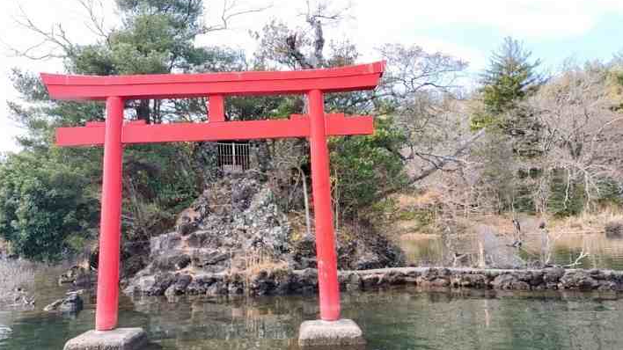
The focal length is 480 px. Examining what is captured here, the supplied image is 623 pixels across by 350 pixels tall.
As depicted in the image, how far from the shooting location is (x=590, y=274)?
9.18 metres

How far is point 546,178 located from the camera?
1921cm

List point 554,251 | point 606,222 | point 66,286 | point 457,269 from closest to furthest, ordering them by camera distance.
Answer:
point 457,269
point 66,286
point 554,251
point 606,222

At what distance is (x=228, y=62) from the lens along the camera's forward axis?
15.7 m

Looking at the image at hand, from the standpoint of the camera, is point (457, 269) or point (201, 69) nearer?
point (457, 269)

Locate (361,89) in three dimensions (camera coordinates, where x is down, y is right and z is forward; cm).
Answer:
(-118, 68, 664)

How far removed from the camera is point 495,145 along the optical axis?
21298 millimetres

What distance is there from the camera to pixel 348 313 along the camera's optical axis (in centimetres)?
827

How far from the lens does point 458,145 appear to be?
17348 millimetres

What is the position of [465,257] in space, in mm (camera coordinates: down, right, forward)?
(2072, 3865, 12198)

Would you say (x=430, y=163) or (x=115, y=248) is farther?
(x=430, y=163)

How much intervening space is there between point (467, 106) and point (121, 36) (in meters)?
18.2

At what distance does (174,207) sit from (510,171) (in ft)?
49.2

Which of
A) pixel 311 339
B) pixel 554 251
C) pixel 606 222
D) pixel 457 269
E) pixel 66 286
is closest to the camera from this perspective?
pixel 311 339

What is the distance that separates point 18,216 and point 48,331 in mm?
5862

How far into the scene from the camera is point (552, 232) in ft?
68.6

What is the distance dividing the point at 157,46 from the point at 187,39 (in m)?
1.61

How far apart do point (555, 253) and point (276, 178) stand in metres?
8.97

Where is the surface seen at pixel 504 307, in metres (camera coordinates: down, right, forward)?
(2.22, 3.24, 8.14)

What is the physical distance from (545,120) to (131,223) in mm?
18458

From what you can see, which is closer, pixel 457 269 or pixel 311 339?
pixel 311 339

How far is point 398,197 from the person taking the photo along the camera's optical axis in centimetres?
1843

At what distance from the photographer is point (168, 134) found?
6.34 meters
